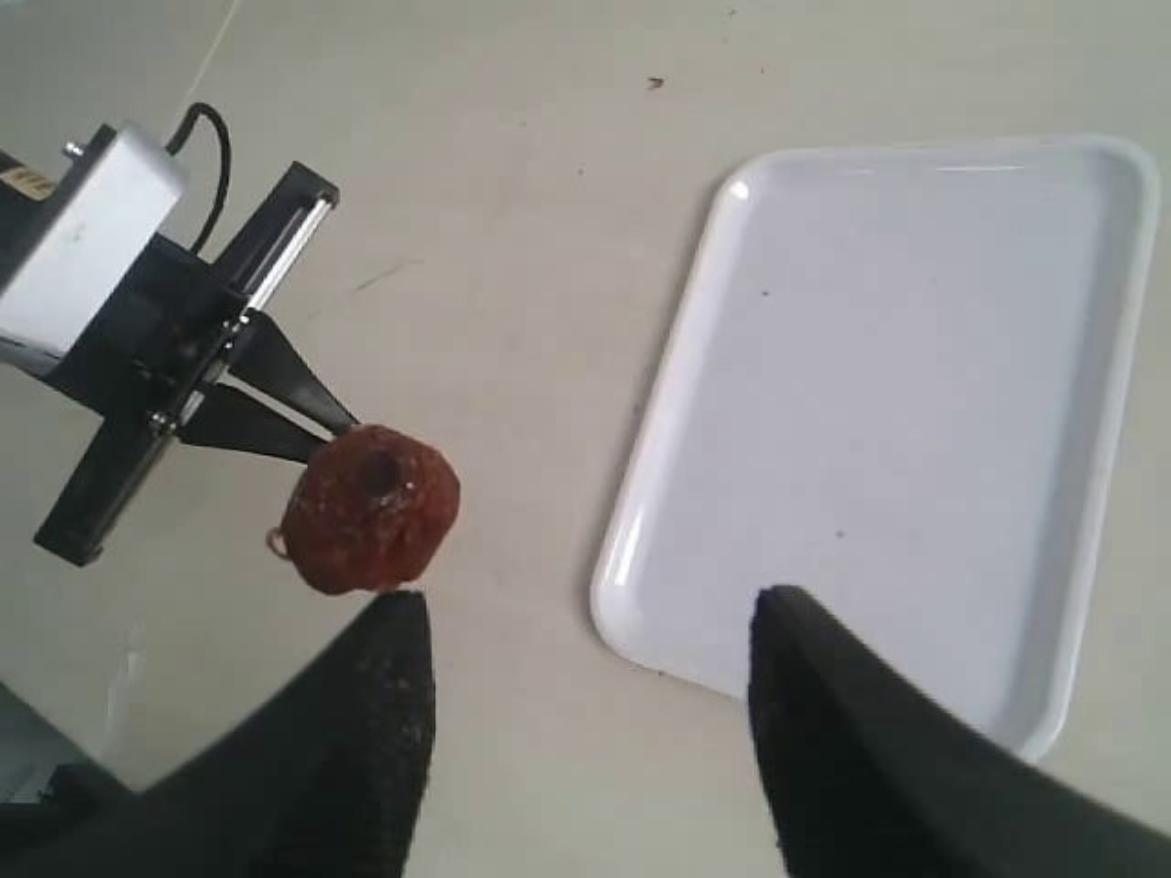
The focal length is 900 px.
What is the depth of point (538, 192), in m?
0.558
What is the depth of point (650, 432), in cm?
43.9
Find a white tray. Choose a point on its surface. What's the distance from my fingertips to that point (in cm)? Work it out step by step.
Where the fingertips would meet: pixel (593, 656), depth ≈ 12.0 cm
White tray: pixel (884, 412), depth ≈ 39.0 cm
Ahead = object depth − fingertip depth = 39.0 − 12.0 = 27.0 cm
Right of the fingertips ≈ 12.9 cm
Down from the fingertips ≈ -3.0 cm
Total distance = √(ahead² + right² + down²) = √(27.0² + 12.9² + (-3.0)²) = 30.1 cm
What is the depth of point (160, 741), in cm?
54.2
